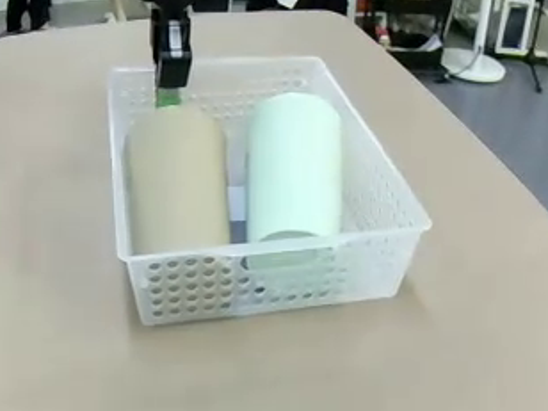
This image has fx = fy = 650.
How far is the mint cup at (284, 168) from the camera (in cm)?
49.4
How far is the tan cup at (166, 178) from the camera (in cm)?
48.4
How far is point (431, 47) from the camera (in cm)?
275.4
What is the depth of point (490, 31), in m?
2.964
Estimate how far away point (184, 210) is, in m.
0.446
